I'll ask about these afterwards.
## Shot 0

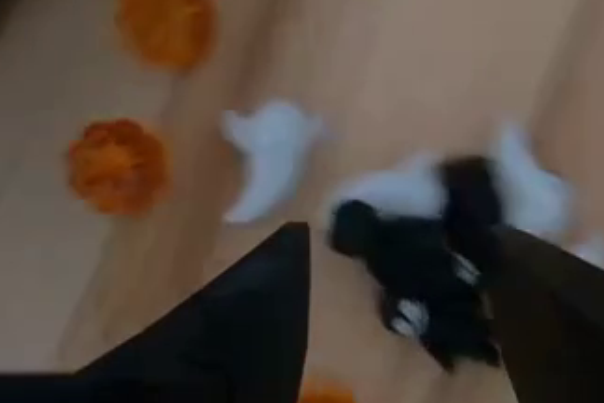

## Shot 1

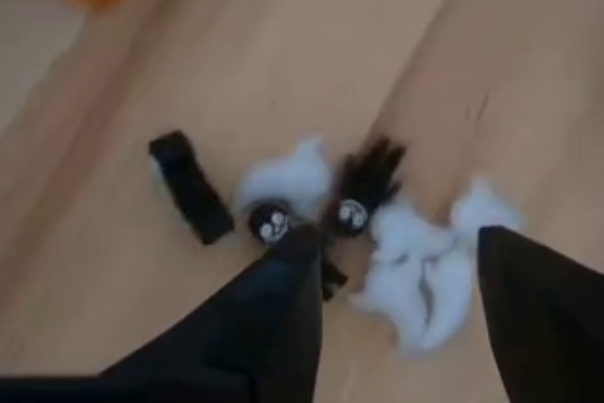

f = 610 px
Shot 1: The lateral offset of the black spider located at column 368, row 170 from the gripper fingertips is 7 mm to the left.
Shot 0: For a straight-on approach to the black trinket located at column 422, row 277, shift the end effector 6 mm to the right and 24 mm down.
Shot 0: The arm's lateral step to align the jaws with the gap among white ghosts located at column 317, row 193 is 20 mm to the left.
